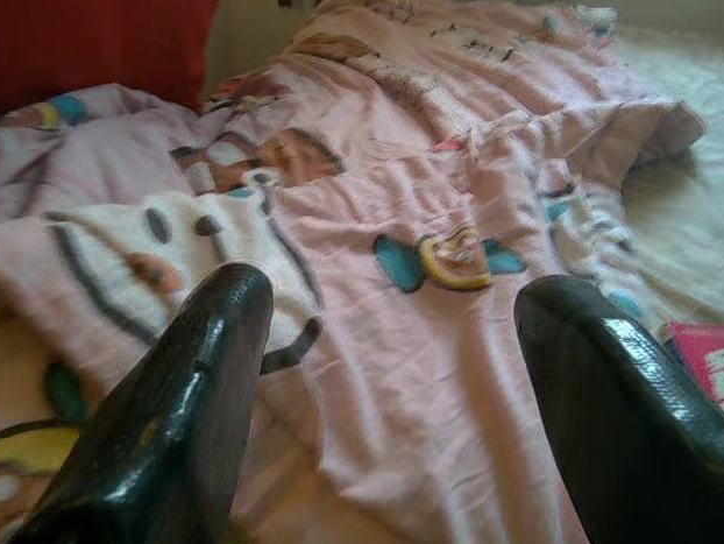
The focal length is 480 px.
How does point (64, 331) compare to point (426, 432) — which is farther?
point (426, 432)

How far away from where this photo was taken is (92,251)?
23.9 cm

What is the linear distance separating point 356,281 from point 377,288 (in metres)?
0.016

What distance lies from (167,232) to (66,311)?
3.00 inches

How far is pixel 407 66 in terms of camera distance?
0.805m

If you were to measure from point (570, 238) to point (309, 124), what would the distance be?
32.3 centimetres

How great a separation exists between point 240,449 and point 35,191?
0.306 metres

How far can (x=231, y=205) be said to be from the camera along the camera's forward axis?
330mm

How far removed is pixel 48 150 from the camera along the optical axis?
1.175ft

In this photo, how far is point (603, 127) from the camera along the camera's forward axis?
557 millimetres

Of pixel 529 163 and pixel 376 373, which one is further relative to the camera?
pixel 529 163

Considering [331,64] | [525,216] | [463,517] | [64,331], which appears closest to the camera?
[64,331]

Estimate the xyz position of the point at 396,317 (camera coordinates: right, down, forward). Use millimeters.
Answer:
(24, 32, 335)

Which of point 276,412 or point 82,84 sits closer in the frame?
point 276,412

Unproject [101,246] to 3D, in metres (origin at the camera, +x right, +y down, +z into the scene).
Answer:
(-0.137, -0.013, 0.245)

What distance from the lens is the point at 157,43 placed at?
56.0 centimetres

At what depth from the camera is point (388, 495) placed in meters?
0.257

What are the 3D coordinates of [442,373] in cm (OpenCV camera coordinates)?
(5.3, 6.7, 31.3)

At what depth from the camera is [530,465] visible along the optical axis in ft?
0.892

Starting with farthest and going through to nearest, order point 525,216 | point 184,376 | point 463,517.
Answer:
1. point 525,216
2. point 463,517
3. point 184,376

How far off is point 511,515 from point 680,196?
517 millimetres

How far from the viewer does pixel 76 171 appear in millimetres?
338

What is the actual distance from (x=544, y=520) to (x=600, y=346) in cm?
23.2
